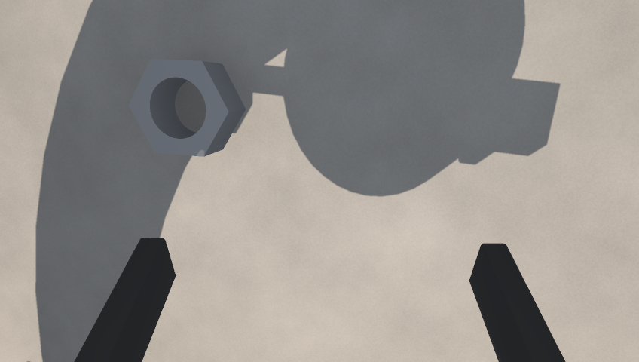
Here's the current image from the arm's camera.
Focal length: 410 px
Distance from the jaw tips to the nut along the approach axis?
A. 7cm
B. 13cm

A.

How much left-right adjustment before the fingers are lined up with the nut?
A. 7cm right
B. 7cm left

B.

What's the spacing between the jaw tips and the surface at x=149, y=233?
A. 4cm
B. 12cm
C. 20cm
D. 7cm

B.

What's the remaining forward stroke to the surface at x=530, y=82?
A. 7cm
B. 11cm

A.

